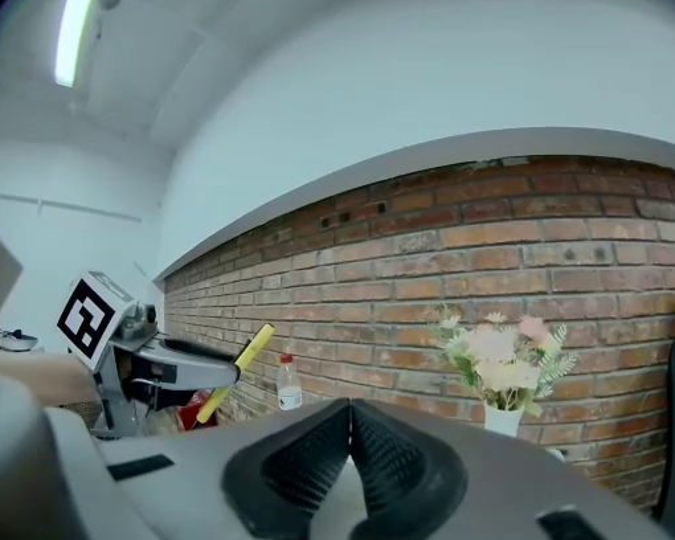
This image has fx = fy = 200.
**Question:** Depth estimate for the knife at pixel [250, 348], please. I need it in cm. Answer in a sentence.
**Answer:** The depth of the knife at pixel [250, 348] is 19.6 centimetres.

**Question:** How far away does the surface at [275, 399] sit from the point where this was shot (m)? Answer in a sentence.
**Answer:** The distance between the lens and the surface at [275, 399] is 0.655 metres.

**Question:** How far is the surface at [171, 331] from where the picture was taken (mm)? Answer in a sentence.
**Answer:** Along the camera's viewing axis, the surface at [171, 331] is 1560 millimetres out.

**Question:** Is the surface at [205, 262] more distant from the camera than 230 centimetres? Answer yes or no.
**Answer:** no

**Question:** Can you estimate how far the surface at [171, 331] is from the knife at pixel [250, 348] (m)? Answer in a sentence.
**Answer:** The segment joining the knife at pixel [250, 348] and the surface at [171, 331] has a length of 2.069 metres.

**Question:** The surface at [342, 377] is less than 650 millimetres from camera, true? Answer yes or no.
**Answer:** yes

